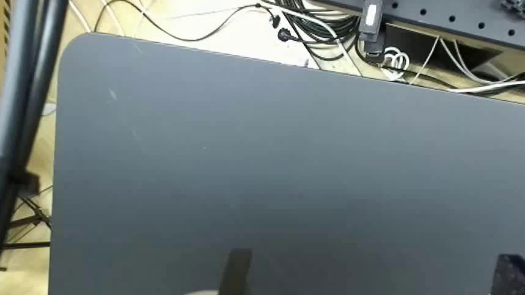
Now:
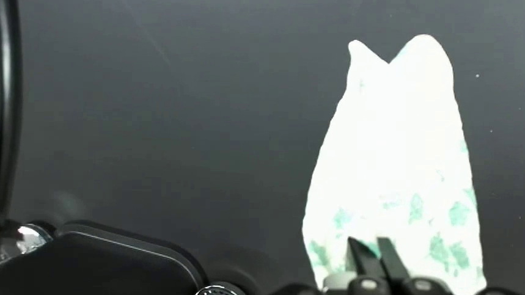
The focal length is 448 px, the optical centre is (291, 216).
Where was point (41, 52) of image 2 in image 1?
[145, 261]
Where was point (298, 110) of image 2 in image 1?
out of view
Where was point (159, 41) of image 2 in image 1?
[281, 263]
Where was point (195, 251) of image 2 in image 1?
out of view
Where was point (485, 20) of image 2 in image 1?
out of view
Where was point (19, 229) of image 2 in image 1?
out of view
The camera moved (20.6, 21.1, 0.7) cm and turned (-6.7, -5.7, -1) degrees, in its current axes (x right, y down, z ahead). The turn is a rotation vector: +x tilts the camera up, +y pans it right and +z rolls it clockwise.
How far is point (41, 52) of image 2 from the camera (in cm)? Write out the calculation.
Match in image 1: (145, 261)
Lens distortion: small
With the camera's turn undone = (145, 261) rotated by (6.7, 5.7, 1) degrees = (193, 206)
Parallax in y = 206 - 52 = 154 px
Pixels from centre = 206 - 216 = -10 px
Depth = (focal length * move down - pixels from centre * move ahead) / parallax = (448 * 21.1 - (-10) * 0.7) / 154 = (9452.8 - (-7)) / 154 = 9459.8 / 154 = 61.4 cm
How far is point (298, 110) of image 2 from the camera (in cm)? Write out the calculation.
Match in image 1: out of view, so can't triangulate
Estimated depth ≈ 53.2 cm
